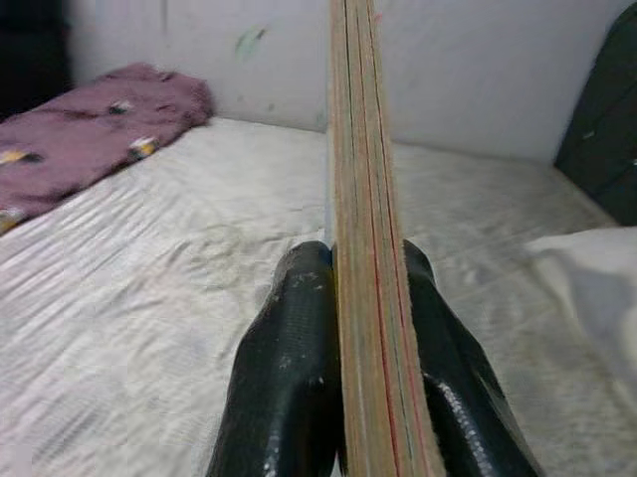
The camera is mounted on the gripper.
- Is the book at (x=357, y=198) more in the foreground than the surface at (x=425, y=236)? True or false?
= True.
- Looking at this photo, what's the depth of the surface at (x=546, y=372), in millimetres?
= 563
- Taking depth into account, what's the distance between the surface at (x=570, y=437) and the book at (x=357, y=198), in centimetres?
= 55.0
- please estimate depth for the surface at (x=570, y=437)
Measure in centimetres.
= 47.6
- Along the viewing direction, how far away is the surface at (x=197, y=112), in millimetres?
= 1361
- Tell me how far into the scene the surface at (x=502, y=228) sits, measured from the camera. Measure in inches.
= 36.9
